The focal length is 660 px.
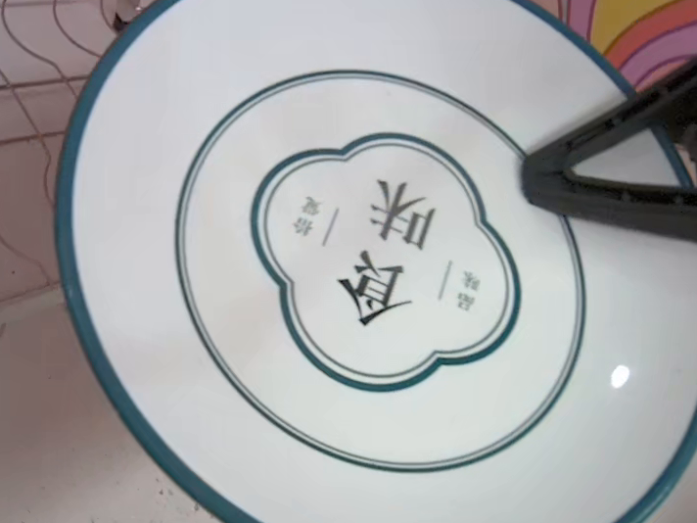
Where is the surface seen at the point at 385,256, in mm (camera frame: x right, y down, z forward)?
(11, 0, 210)

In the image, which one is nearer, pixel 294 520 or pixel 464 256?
pixel 294 520

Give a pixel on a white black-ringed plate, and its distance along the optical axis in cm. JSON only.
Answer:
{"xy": [391, 268], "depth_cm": 20.8}

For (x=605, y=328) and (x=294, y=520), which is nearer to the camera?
(x=294, y=520)

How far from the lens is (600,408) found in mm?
197

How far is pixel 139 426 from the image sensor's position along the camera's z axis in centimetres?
14.9

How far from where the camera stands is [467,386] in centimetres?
19.5

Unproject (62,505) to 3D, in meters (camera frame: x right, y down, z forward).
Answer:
(-0.142, 0.114, 0.304)

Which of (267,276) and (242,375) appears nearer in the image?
(242,375)

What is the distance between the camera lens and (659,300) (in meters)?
0.216

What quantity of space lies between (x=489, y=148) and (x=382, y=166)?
4.1 centimetres

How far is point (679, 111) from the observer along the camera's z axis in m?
0.234

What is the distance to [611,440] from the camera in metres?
0.189

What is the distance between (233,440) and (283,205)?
0.075 meters

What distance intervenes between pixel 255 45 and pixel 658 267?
0.478 ft

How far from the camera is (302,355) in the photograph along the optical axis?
0.185 metres

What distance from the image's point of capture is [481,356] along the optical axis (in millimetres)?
202

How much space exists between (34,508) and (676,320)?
284 millimetres
